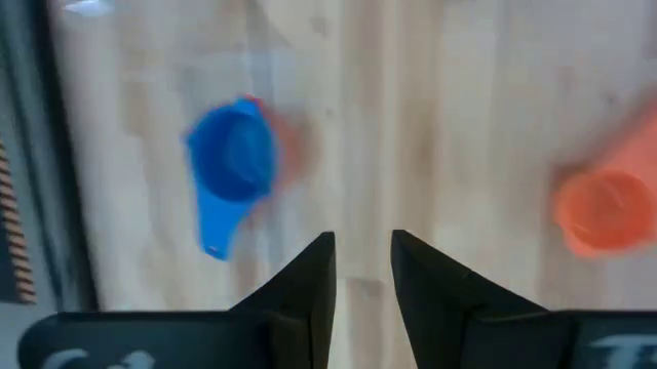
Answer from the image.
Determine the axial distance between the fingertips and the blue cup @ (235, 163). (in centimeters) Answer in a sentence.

For the fingertips to be even with the blue cup @ (235, 163), the arm must advance 19.1 centimetres.

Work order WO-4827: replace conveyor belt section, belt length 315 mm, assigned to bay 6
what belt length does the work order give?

315 mm

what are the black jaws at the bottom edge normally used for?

gripping and picking up objects

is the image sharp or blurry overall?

a bit blurry

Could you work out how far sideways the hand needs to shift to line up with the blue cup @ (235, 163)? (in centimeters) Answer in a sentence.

The lateral offset of the blue cup @ (235, 163) from the gripper fingertips is 9.7 centimetres to the left.

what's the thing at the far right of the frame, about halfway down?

It's an orange-red cup.

